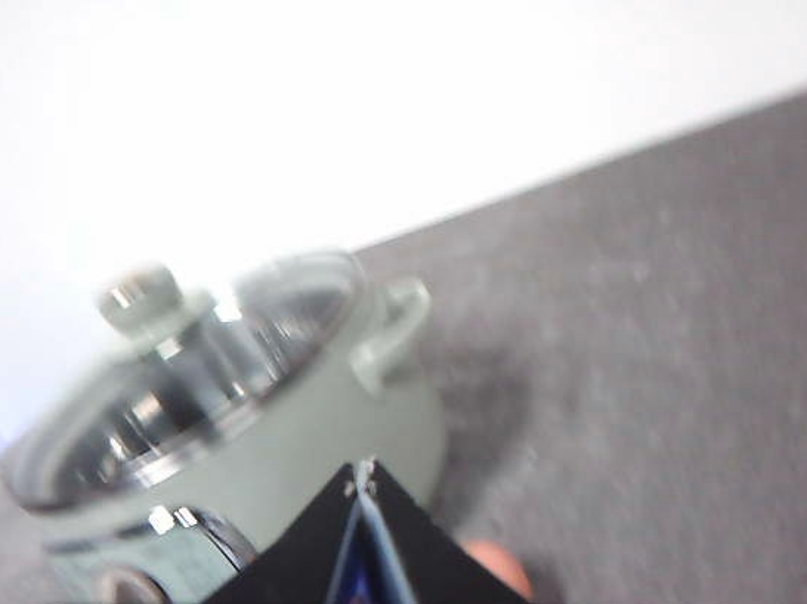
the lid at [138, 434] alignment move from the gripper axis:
Left 16.0cm, down 15.8cm
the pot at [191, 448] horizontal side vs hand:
Left
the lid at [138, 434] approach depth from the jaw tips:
31.0cm
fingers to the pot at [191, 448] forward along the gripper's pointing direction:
14.9cm
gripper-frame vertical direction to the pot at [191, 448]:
Down
